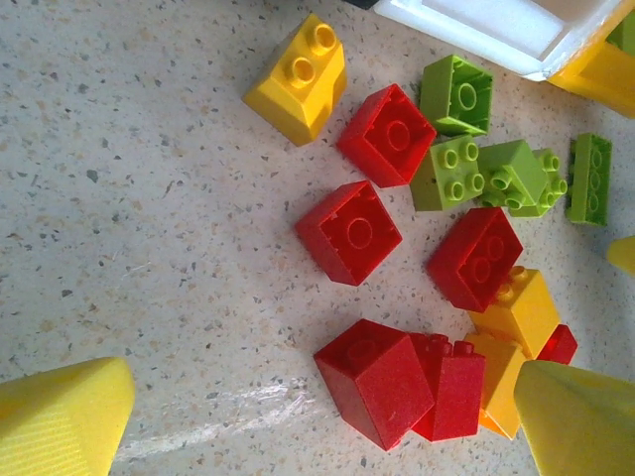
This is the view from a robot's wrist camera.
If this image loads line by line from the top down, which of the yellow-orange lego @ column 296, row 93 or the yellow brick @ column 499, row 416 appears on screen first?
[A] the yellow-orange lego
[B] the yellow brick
A

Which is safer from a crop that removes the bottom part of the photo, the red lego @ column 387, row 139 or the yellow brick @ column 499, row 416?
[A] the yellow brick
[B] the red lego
B

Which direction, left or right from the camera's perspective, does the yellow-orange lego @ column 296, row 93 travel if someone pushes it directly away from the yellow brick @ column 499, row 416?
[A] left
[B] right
A

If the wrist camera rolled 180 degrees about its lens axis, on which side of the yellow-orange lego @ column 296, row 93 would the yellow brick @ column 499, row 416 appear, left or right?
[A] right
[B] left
B

